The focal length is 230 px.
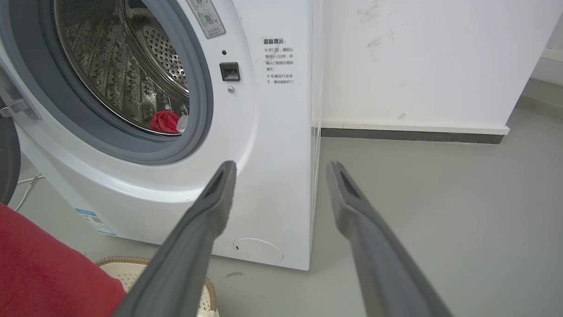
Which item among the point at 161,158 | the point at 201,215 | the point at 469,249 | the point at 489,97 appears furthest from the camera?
the point at 489,97

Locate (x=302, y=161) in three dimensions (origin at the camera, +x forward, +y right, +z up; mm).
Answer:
(322, 29, -4)

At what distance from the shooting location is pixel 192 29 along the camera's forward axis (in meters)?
0.254

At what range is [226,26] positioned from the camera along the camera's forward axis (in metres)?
0.244

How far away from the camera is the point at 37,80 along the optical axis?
351 millimetres

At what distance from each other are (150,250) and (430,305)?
28.46 inches

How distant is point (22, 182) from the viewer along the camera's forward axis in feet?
2.952

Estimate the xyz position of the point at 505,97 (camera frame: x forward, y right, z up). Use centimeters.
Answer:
(74.0, 74.3, 20.4)

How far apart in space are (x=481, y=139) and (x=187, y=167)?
3.348 ft

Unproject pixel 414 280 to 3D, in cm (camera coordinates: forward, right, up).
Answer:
(5.9, 3.5, -3.2)

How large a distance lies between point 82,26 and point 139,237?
0.514 metres

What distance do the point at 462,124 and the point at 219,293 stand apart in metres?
0.966

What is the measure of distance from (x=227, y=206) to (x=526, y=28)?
0.967 metres

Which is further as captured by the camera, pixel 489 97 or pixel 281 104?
pixel 489 97

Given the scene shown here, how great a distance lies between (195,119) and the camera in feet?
1.079

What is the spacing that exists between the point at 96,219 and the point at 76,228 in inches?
8.32

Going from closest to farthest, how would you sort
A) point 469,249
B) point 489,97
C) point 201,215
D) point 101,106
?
point 201,215
point 101,106
point 469,249
point 489,97

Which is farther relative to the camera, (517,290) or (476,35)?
(476,35)

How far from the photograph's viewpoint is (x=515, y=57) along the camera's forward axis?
26.09 inches

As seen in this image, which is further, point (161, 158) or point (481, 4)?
point (481, 4)

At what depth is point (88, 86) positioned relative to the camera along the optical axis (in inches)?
17.47

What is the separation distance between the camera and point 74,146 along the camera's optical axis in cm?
43.4

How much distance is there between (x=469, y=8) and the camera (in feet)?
2.024
